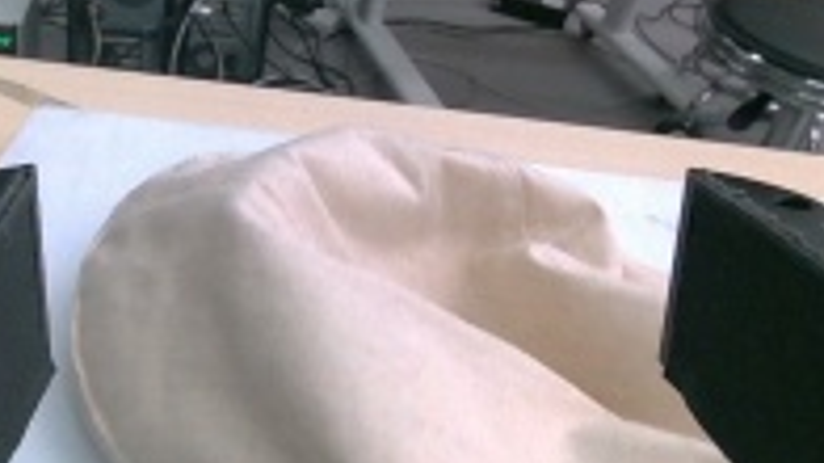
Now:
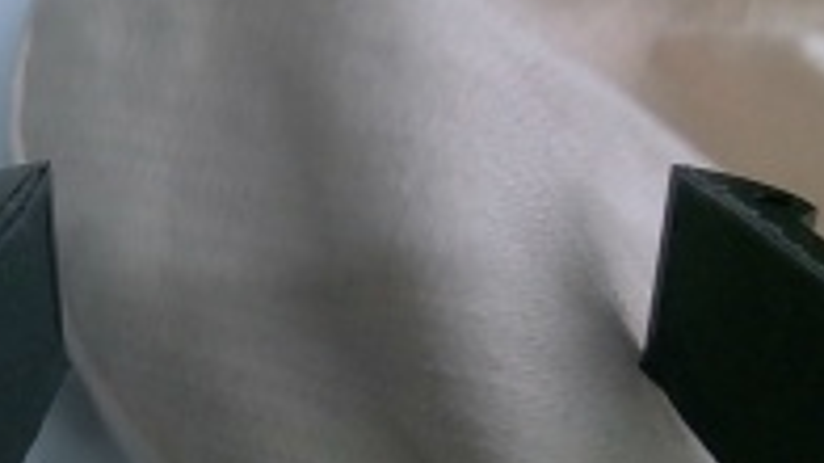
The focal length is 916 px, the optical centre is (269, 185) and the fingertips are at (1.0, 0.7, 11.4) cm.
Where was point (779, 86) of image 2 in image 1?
[532, 283]
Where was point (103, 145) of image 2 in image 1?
[124, 349]
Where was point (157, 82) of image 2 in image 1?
[151, 312]
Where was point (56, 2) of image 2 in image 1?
[92, 280]
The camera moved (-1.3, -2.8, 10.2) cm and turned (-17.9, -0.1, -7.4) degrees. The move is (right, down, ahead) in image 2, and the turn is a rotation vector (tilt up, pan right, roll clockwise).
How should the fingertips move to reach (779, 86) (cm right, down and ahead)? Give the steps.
In image 1: (532, 283)
Lens distortion: small
Corrected for the turn = (532, 283) rotated by (17.9, 0.1, 7.4) degrees = (540, 29)
Disparity in x = 540 - 779 = -239 px
Pixels from centre = 540 - 269 = 271 px
Depth = (focal length * move right - pixels from centre * move ahead) / disparity = (916 * (-1.3) - 271 * 10.2) / (-239) = (-1190.8 - 2764.2) / (-239) = -3955 / (-239) = 16.5 cm
Right of the camera = (x - centre x) * depth / focal length = (779 - 269) * 16.5 / 916 = 9.2 cm
Down from the camera = (y - centre y) * depth / focal length = (86 - 185) * 16.5 / 916 = -1.8 cm
From the fingertips = (right, down, depth) - fingertips = (9.2, -1.8, 16.5) - (1.0, 0.7, 11.4) = (8.2, -2.5, 5.1) cm
Would closing now pinch that exact spot? no
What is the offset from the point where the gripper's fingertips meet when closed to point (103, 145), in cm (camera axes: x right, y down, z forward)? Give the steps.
In image 1: (124, 349)
Lens distortion: small
Corrected for the turn = (124, 349) rotated by (17.9, 0.1, 7.4) degrees = (125, 41)
Disparity in y = 41 - 145 = -104 px
Pixels from centre = 41 - 185 = -144 px
Depth = (focal length * move down - pixels from centre * move ahead) / disparity = (916 * (-2.8) - (-144) * 10.2) / (-104) = (-2564.8 - (-1468.8)) / (-104) = -1096 / (-104) = 10.5 cm
Right of the camera = (x - centre x) * depth / focal length = (103 - 269) * 10.5 / 916 = -1.9 cm
Down from the camera = (y - centre y) * depth / focal length = (145 - 185) * 10.5 / 916 = -0.5 cm
From the fingertips = (right, down, depth) - fingertips = (-1.9, -0.5, 10.5) - (1.0, 0.7, 11.4) = (-2.9, -1.2, -0.9) cm
Would closing now pinch that exact spot? maybe
